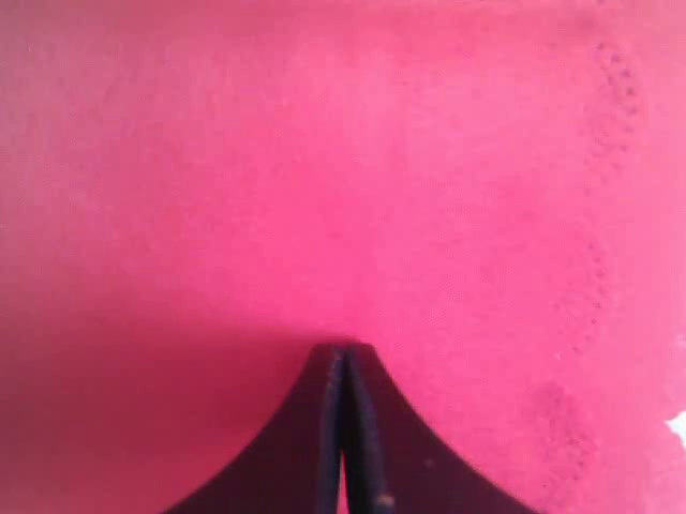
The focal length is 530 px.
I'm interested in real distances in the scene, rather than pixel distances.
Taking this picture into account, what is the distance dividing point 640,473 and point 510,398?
0.105ft

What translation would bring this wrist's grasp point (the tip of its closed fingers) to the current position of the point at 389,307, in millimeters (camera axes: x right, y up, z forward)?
(11, 17, -9)

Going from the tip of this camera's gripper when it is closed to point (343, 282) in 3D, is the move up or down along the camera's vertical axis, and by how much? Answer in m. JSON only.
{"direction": "up", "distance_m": 0.022}

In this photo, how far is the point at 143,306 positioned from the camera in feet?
0.369

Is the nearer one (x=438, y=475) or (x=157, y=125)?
(x=438, y=475)

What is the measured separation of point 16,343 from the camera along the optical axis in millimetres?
115

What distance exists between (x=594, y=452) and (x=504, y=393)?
0.023 m

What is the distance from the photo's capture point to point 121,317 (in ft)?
0.371

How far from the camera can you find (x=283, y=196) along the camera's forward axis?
0.353 ft

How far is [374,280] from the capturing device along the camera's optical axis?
110 mm

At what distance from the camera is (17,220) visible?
11.0 centimetres

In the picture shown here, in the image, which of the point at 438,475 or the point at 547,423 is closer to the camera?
the point at 438,475

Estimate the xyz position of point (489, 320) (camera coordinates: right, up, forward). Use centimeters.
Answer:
(3.1, -1.8, 11.1)

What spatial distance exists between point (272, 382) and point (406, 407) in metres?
0.037

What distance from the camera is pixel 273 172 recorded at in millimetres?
107

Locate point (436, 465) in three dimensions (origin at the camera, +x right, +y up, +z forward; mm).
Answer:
(13, -31, 72)

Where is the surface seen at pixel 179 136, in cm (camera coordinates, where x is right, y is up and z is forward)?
(-3.2, 2.0, 10.6)

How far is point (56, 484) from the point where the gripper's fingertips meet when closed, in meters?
0.068

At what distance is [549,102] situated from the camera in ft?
0.340

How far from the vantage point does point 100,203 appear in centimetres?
10.9

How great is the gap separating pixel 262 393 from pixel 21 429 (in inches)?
2.14

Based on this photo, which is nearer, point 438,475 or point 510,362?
point 438,475

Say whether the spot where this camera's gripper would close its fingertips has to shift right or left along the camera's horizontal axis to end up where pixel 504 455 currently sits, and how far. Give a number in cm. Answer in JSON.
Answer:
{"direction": "right", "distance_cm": 3.6}

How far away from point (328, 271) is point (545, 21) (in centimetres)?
6.4
